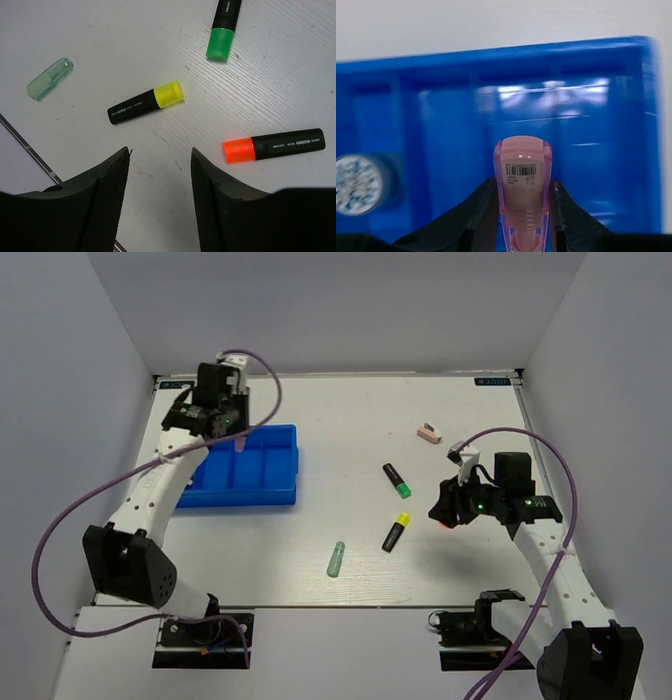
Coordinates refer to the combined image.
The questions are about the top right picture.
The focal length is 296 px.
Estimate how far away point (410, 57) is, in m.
0.274
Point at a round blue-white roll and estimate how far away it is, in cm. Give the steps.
Pixel: (355, 183)
Edge pixels: (360, 153), (360, 214)
Span in the image = 214 - 153 = 61 px
Real span: about 6.2 cm
Depth = focal length * real span / span in the image = 296 * 6.2 / 61 = 30.1 cm
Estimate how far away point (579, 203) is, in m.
0.361
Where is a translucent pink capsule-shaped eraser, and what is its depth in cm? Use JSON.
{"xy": [523, 172], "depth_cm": 13.2}
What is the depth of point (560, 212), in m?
0.098
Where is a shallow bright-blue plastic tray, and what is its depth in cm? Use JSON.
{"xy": [646, 119], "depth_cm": 27.9}
